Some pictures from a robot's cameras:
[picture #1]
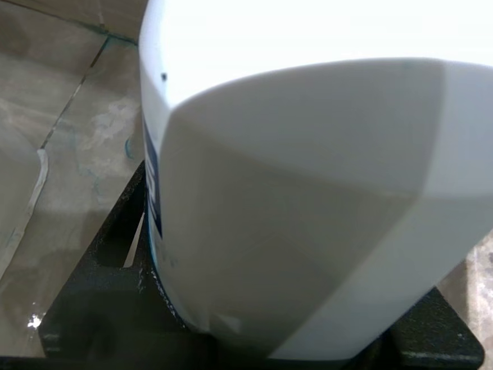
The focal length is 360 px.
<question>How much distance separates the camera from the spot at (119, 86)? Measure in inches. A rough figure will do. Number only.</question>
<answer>12</answer>
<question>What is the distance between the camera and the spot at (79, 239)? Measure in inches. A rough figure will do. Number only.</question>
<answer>11</answer>
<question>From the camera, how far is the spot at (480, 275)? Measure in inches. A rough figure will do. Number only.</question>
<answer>10</answer>
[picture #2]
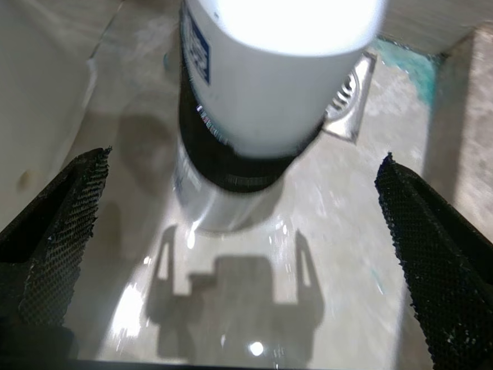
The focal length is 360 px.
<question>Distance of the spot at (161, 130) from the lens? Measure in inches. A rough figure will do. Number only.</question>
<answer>13</answer>
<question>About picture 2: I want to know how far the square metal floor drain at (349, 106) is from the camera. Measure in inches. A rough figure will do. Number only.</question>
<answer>14</answer>
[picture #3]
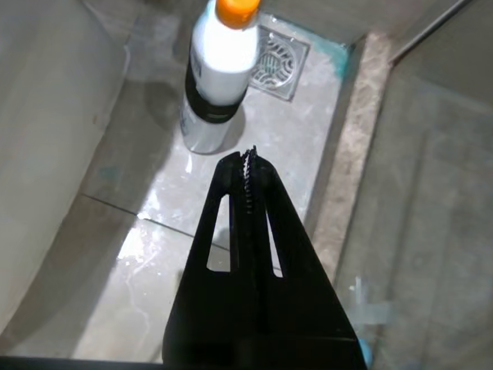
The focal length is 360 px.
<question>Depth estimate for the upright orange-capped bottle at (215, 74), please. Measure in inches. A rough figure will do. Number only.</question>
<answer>12</answer>
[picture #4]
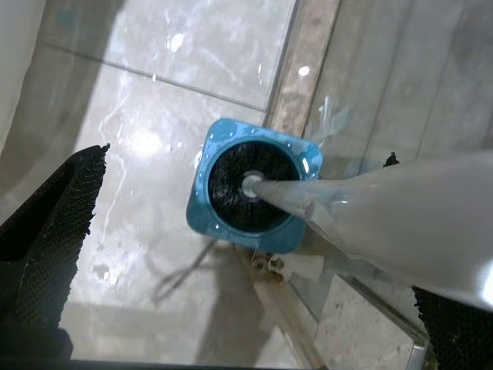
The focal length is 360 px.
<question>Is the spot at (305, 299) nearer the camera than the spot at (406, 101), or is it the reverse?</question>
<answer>spot at (305, 299)</answer>
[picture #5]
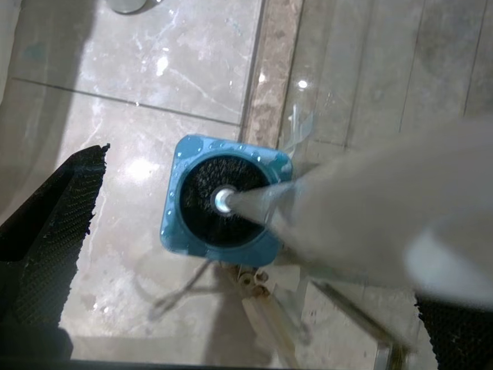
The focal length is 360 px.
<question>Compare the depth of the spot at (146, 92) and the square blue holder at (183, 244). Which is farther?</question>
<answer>spot at (146, 92)</answer>
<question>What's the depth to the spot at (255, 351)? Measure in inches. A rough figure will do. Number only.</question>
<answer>19</answer>
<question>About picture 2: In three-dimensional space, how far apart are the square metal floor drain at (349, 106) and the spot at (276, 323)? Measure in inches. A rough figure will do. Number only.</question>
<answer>8</answer>
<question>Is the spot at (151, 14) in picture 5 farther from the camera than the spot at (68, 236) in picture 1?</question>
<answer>yes</answer>
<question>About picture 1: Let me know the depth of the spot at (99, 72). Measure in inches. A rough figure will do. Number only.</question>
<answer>13</answer>
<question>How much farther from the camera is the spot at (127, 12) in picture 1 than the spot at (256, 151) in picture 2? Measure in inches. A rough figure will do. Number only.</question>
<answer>7</answer>
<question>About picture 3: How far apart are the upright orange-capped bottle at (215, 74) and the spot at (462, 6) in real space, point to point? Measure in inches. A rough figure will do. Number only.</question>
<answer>11</answer>
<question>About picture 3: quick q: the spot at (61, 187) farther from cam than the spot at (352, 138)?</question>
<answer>no</answer>
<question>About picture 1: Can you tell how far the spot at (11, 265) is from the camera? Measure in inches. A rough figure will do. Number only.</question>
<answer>10</answer>
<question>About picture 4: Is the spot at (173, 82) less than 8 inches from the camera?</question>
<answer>no</answer>
